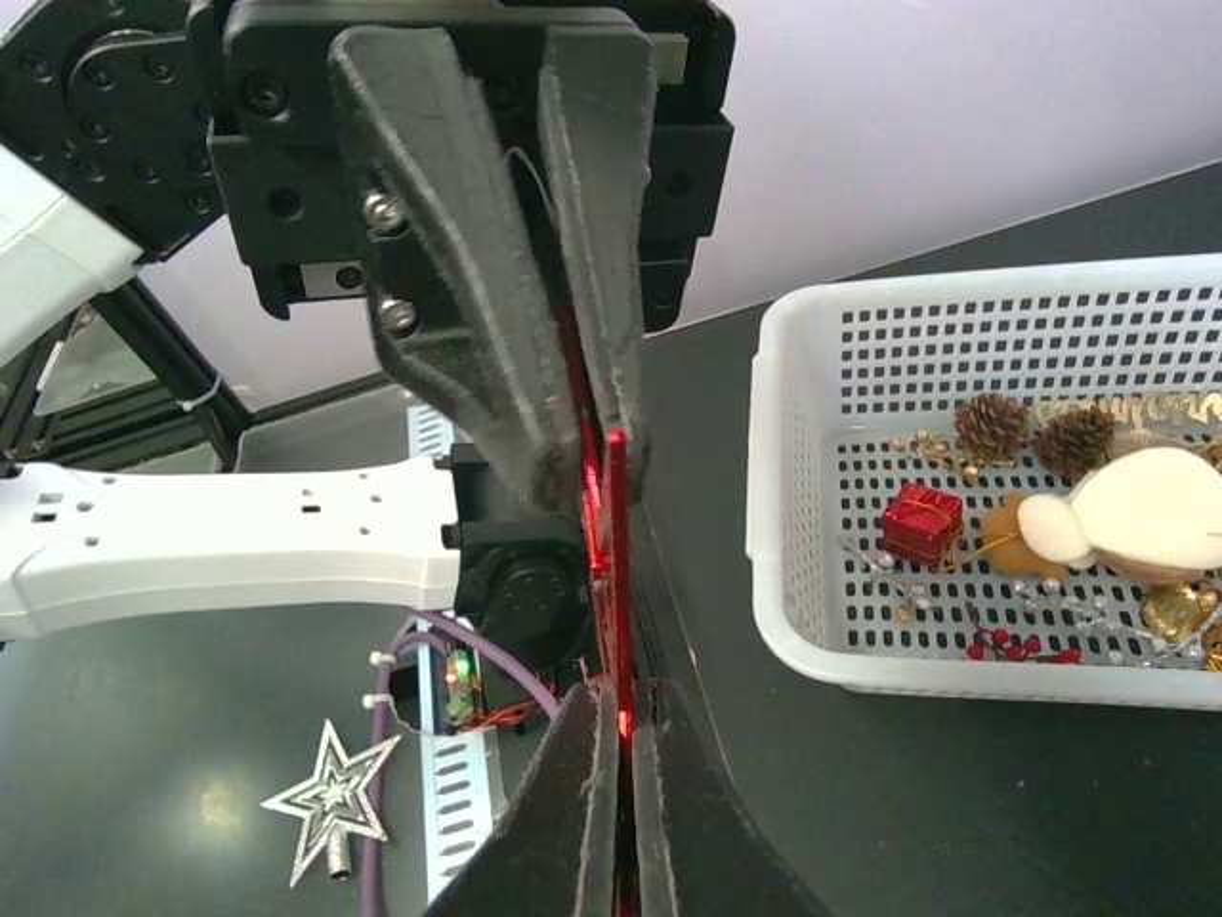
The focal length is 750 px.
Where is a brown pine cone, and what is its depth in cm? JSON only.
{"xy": [990, 421], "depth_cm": 46.5}
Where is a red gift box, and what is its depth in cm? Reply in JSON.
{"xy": [923, 520], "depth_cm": 42.6}
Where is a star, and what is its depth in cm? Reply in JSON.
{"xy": [333, 803], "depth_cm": 43.3}
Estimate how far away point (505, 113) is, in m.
0.13
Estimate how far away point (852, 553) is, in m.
0.46
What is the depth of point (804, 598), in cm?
40.1
